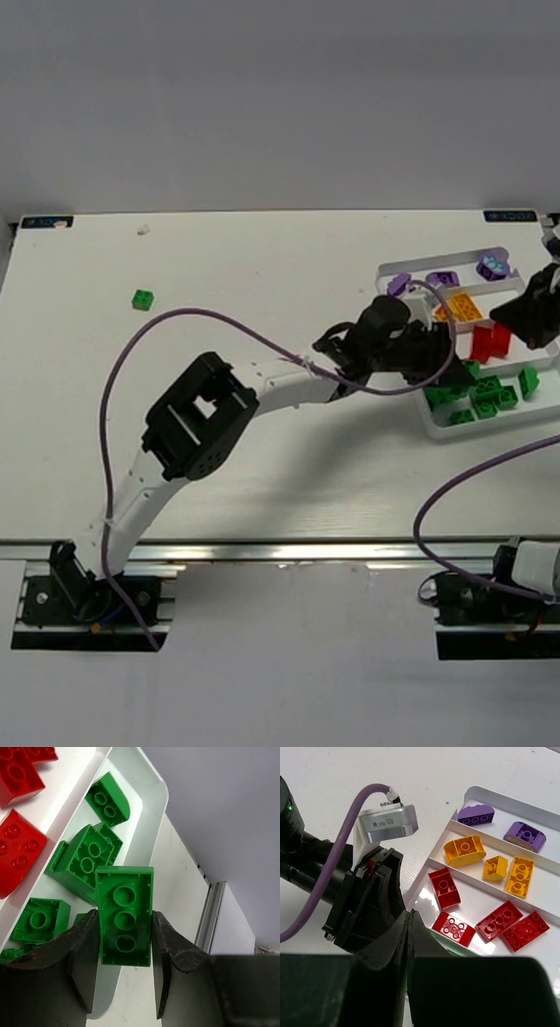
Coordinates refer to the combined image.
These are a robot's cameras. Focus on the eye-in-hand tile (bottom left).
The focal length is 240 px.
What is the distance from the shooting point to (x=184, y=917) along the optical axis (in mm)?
381

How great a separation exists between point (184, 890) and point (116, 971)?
21.7cm

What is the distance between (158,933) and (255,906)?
51.8 centimetres

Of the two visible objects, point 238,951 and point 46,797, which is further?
point 238,951

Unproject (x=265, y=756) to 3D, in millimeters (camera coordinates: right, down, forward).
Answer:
(170, -177, 326)

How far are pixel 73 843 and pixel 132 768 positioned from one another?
145 mm

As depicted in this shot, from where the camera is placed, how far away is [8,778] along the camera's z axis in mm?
167

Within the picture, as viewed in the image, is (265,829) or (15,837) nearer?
(15,837)

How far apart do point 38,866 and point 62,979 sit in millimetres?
115

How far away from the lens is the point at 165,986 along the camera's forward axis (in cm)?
8.1

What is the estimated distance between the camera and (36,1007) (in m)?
0.059

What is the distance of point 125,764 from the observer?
28.4 centimetres

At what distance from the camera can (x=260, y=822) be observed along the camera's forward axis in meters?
0.396

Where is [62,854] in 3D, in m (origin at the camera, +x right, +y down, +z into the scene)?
(-0.068, -0.028, 0.207)

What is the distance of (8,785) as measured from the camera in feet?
0.558

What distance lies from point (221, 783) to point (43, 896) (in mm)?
315

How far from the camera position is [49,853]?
0.171 meters

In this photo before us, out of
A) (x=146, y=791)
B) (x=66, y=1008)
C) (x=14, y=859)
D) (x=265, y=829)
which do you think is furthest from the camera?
(x=265, y=829)

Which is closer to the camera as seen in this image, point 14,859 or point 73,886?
point 14,859

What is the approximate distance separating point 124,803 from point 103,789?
0.083 feet

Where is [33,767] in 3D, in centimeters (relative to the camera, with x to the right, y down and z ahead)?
(-8.1, -9.1, 18.0)

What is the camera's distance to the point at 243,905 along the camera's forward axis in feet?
1.858

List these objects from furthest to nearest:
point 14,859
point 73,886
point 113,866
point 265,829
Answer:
point 265,829, point 73,886, point 14,859, point 113,866
